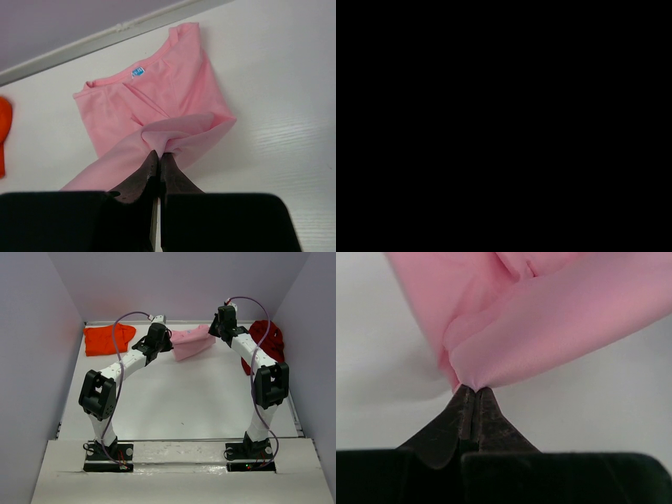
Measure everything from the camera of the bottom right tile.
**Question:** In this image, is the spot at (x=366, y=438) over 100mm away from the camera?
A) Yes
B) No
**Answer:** A

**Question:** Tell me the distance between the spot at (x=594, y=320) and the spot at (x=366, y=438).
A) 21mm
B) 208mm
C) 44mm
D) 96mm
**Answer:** B

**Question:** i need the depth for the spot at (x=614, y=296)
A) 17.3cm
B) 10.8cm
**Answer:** A

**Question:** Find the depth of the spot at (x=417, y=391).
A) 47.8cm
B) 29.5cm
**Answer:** B

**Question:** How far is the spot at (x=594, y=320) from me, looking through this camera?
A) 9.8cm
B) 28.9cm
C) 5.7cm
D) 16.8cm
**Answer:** D

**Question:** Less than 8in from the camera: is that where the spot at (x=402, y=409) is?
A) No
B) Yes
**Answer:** A

